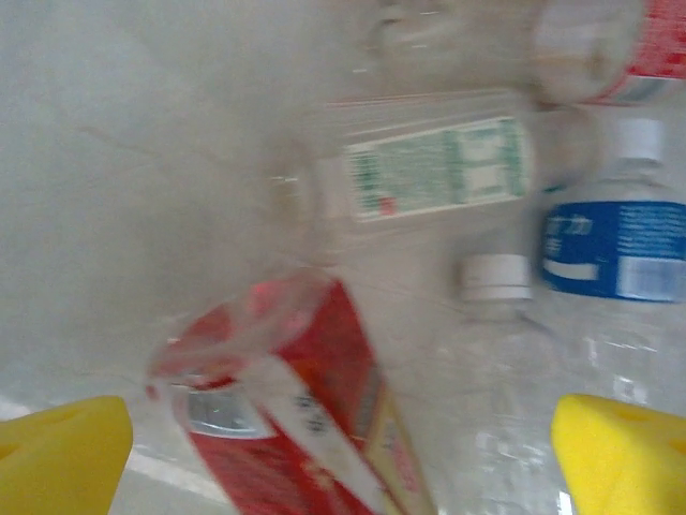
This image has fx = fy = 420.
Input: Sliding the blue-label bottle located at (615,249) straight sideways in the image until it meets the red-label bottle located at (310,418), which direction would it travel: left or right?
Output: left
Input: Of the left or right border of the picture, which does the blue-label bottle located at (615,249) sit nearer to?
Output: right
